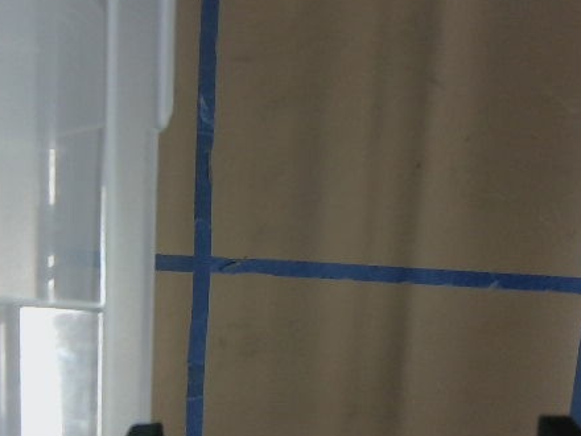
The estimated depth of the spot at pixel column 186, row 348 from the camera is 38.9 cm.
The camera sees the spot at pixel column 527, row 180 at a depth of 37.1 cm.
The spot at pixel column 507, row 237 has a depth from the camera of 37.6 cm.
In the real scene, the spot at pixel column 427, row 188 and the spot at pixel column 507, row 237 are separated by 5.9 cm, point to point.
